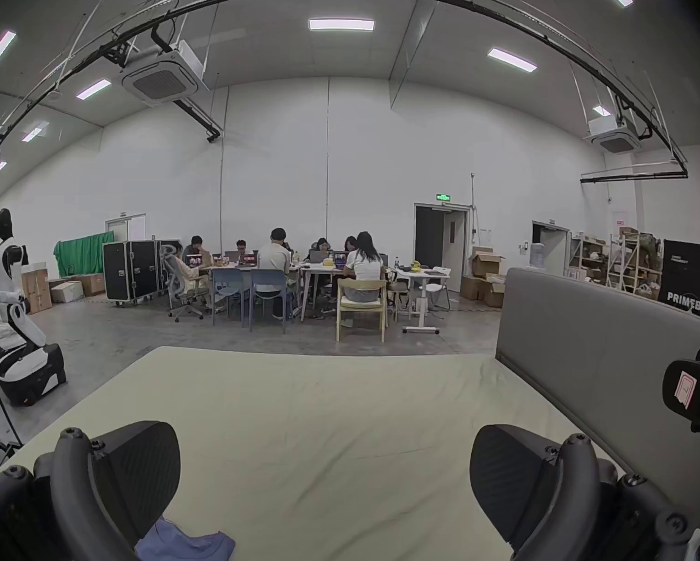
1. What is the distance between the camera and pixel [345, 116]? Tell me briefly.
It's 5.53 metres away.
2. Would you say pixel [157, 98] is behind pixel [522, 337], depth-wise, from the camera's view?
yes
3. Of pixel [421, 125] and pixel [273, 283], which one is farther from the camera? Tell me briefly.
Pixel [421, 125] is further.
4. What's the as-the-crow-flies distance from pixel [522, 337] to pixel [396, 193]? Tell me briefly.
I get 5.29 metres.
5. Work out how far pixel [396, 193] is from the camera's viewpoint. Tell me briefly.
Roughly 5.87 metres from the viewpoint.
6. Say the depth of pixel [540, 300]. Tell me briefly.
Roughly 0.99 metres from the viewpoint.
